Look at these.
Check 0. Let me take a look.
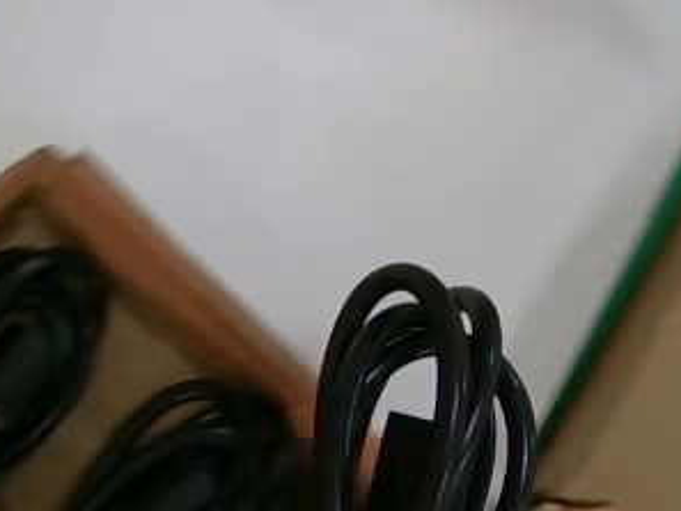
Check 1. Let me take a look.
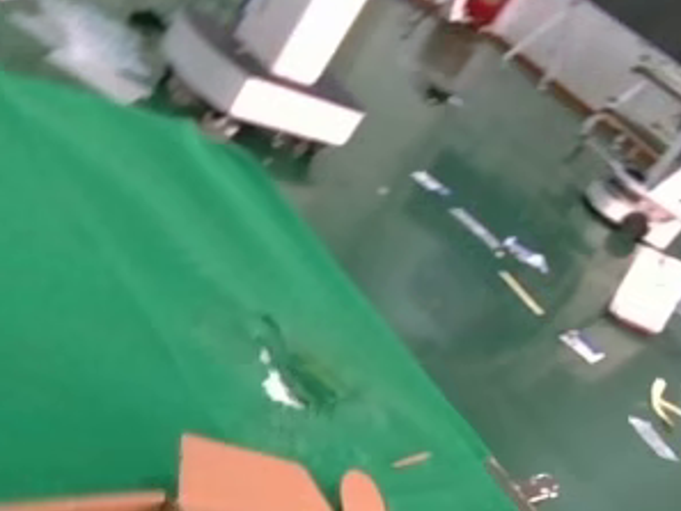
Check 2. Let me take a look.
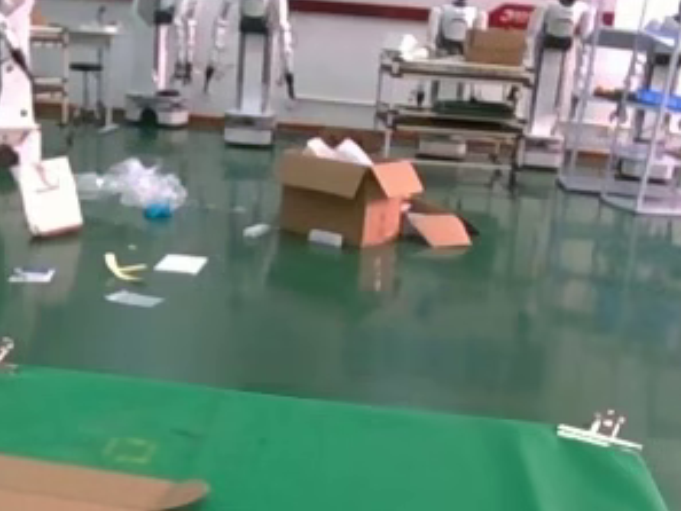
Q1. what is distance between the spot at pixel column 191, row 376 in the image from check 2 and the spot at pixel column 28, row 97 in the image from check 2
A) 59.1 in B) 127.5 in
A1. B

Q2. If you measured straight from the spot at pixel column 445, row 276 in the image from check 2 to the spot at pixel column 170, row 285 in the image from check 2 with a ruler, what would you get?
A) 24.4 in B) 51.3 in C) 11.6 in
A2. B

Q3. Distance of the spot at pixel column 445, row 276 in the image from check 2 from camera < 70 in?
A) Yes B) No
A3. B

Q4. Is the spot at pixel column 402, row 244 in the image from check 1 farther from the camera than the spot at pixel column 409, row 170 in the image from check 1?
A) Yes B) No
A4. B

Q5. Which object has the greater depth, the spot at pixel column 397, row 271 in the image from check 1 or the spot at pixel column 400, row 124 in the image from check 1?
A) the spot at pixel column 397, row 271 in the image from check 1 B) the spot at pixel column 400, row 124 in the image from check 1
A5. B

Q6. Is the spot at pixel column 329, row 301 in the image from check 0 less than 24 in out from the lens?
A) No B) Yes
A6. B

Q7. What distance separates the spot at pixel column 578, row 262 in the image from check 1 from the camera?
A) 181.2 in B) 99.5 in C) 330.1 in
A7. A

